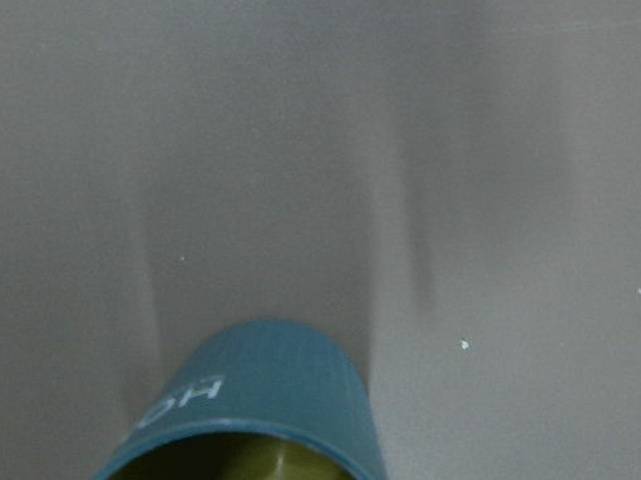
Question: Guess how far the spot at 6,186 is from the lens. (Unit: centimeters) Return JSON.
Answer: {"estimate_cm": 22}

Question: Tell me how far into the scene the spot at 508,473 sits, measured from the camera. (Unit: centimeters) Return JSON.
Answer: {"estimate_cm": 23}

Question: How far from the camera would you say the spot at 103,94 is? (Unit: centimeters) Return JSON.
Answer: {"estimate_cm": 21}

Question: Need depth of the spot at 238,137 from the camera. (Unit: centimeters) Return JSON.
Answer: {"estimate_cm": 21}

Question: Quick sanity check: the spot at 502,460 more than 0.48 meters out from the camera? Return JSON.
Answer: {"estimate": false}

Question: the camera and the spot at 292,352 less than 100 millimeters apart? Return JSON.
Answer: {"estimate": false}

